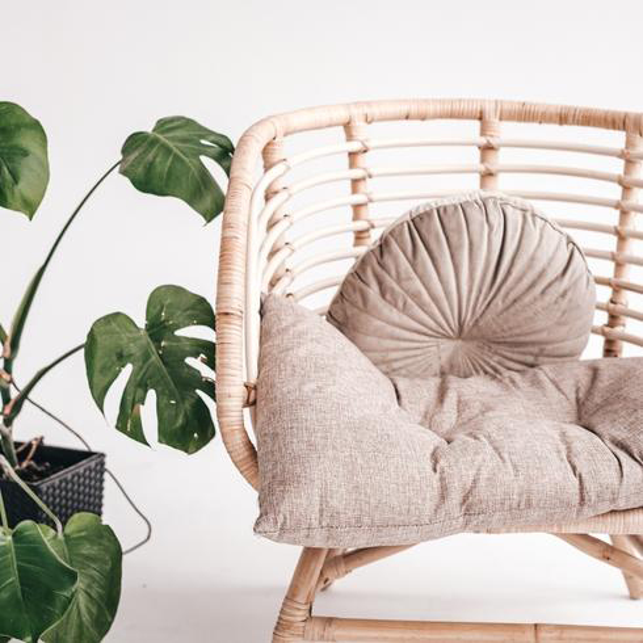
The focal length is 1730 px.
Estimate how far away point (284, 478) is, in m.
2.210
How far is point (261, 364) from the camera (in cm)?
246.6
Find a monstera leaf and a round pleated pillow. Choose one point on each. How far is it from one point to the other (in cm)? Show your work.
Monstera leaf: at (156, 368), depth ~ 249.6 cm
Round pleated pillow: at (469, 291), depth ~ 267.7 cm
Gap in the image plane ~ 48.1 cm
Depth gap = 267.7 - 249.6 = 18.1 cm
Distance = sqrt(gap in the image plane**2 + depth gap**2) = sqrt(48.1**2 + 18.1**2) = 51.4 cm
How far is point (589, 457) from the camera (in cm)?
230.1
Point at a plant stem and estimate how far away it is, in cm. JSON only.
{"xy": [38, 277], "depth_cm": 263.6}
